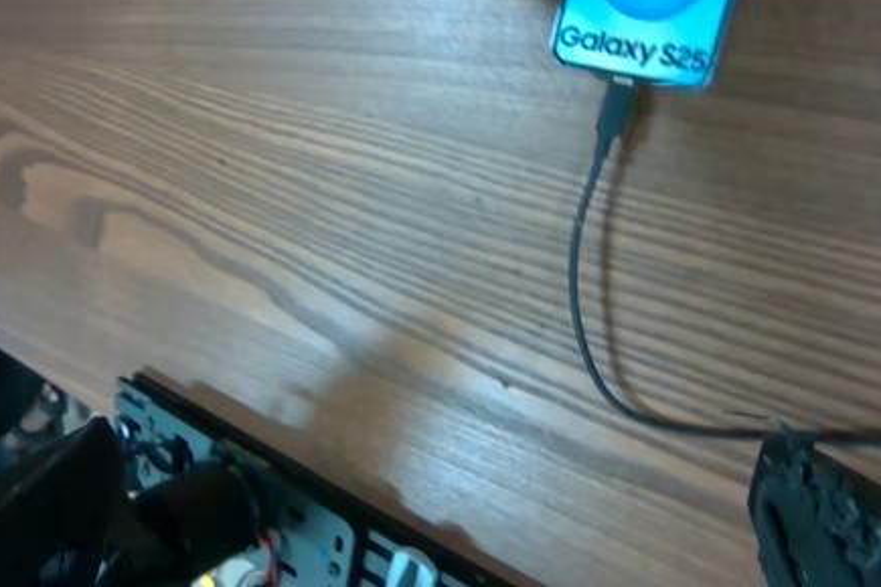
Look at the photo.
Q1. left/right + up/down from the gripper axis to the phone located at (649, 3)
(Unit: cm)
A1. You'd move 9.1 centimetres to the right and 3.9 centimetres up.

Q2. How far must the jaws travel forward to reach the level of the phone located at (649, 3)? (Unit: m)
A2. I'd say 0.229 metres.

